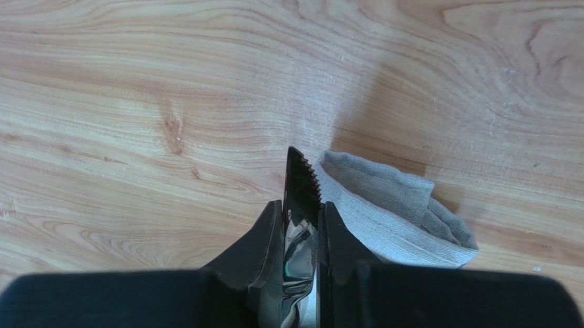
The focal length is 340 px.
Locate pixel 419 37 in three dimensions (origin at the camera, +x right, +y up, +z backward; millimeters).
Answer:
(61, 61, -162)

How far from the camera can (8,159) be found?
28.8cm

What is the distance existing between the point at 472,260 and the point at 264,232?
15.3 cm

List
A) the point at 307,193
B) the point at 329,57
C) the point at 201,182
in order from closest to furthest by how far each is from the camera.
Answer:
the point at 307,193
the point at 329,57
the point at 201,182

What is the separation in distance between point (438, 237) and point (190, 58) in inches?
6.91

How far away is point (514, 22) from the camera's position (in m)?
0.15

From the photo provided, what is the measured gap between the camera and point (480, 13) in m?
0.15

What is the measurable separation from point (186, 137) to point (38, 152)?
143mm

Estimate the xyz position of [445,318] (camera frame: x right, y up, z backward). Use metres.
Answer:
(0.014, -0.014, -0.030)

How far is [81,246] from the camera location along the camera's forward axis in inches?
12.01

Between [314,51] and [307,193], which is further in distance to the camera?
[314,51]

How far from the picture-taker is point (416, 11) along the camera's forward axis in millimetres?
158

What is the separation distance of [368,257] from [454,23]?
0.13 meters

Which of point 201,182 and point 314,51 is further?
point 201,182

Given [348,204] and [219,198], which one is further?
[219,198]

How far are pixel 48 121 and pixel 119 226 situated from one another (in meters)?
0.10

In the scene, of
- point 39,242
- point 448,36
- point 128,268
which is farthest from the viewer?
point 39,242

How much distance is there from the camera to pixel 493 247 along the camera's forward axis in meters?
0.19

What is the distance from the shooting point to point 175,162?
0.774 ft

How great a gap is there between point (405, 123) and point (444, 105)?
21mm

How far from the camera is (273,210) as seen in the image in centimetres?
13.1

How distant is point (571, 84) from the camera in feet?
0.49

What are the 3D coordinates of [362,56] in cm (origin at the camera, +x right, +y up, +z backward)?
(3.6, 5.5, -17.3)
